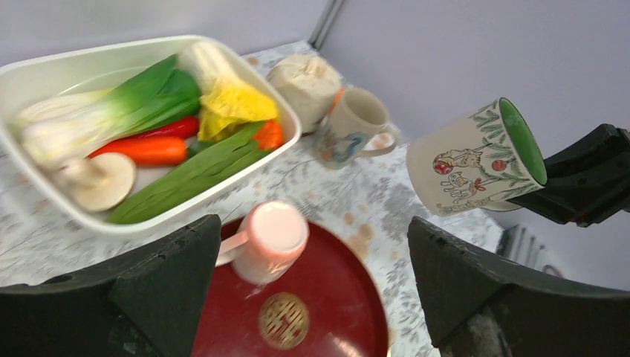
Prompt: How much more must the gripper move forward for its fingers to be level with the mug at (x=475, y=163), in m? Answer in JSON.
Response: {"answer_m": 0.13}

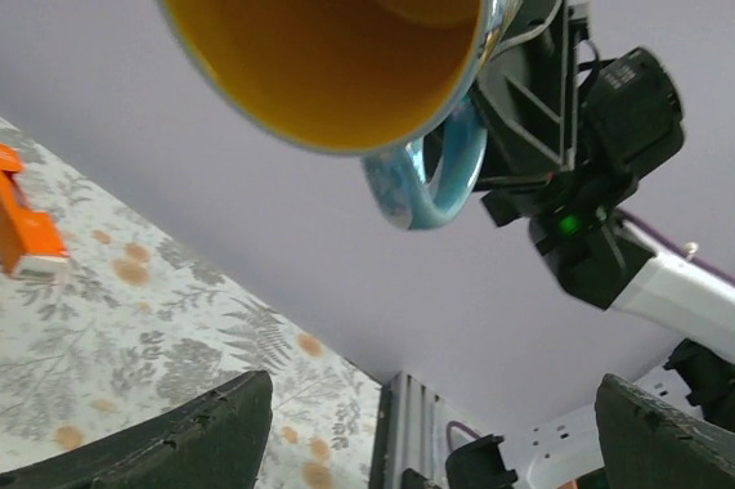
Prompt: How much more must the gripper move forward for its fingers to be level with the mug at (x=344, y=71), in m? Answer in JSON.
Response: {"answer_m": 0.09}

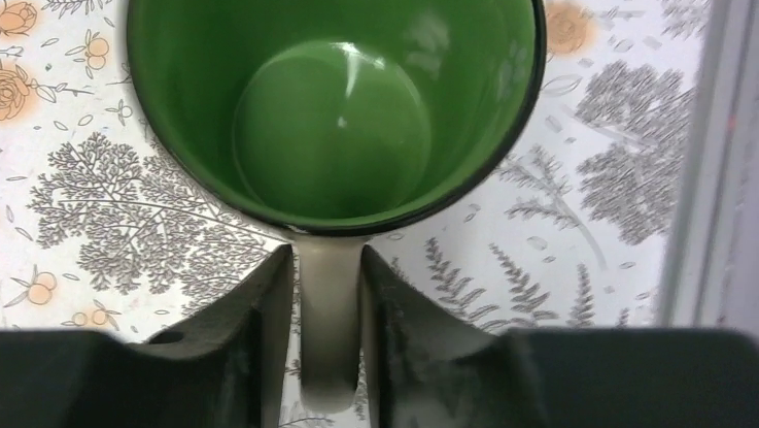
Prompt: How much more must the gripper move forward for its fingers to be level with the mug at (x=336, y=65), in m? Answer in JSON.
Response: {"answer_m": 0.06}

